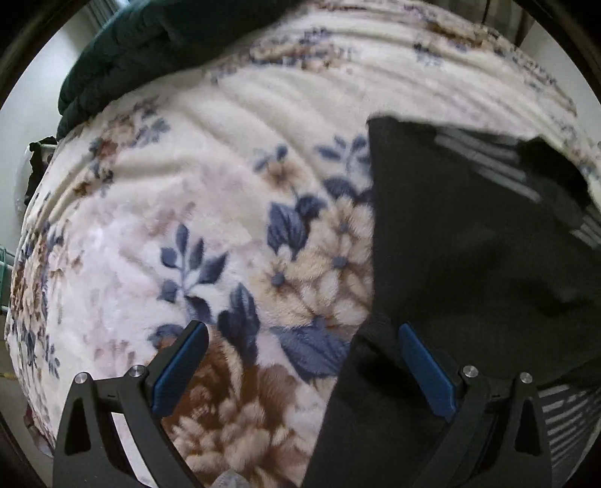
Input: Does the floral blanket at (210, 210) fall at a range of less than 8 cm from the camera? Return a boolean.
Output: False
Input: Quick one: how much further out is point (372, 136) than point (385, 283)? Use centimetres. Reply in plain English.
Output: The additional distance from the camera to point (372, 136), beyond point (385, 283), is 3.9 cm.
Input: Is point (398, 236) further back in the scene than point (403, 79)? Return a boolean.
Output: False
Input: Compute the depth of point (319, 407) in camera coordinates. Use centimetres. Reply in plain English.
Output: The camera is separated from point (319, 407) by 13.9 cm.
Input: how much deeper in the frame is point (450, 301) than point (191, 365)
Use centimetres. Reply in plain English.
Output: Seen from the camera, point (450, 301) lies further off than point (191, 365) by about 5.5 cm.
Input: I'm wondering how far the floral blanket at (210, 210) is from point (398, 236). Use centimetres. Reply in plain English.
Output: The direct distance between point (398, 236) and the floral blanket at (210, 210) works out to 16.0 cm.
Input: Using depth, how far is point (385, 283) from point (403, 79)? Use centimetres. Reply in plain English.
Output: Point (385, 283) and point (403, 79) are 28.5 cm apart.
